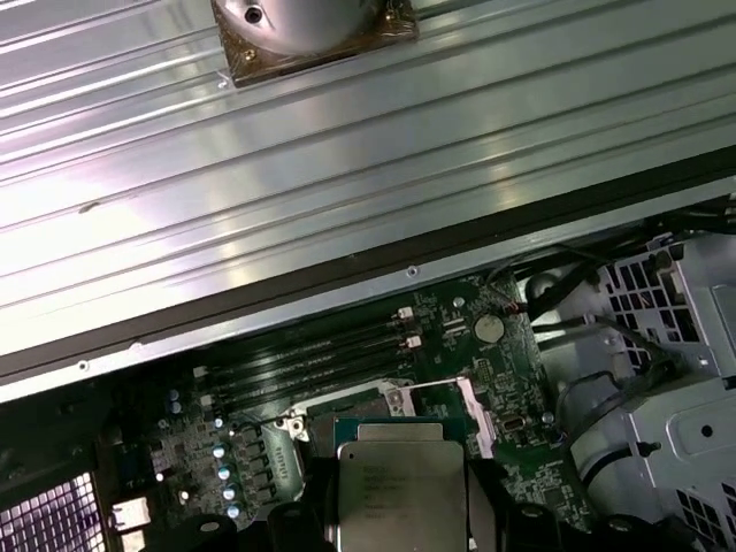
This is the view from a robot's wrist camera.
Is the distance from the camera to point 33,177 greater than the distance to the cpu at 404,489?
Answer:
Yes
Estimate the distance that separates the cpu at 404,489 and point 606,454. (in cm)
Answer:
24.0 cm
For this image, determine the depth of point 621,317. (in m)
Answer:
0.321 m
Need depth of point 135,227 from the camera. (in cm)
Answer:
37.3 cm
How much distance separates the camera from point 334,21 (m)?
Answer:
0.346 m
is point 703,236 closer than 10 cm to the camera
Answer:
No
